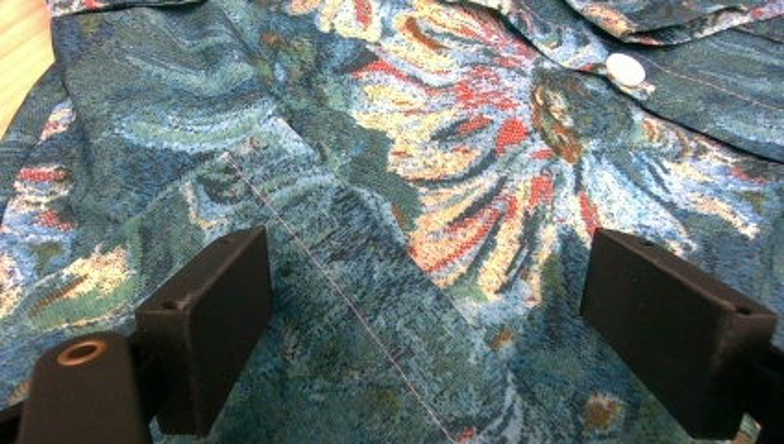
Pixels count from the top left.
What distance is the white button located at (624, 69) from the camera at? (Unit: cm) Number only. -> 12.6
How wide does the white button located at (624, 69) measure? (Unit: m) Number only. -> 0.011
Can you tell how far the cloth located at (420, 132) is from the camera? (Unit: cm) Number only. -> 10.5
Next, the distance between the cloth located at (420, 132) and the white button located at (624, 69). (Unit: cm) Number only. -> 7.3
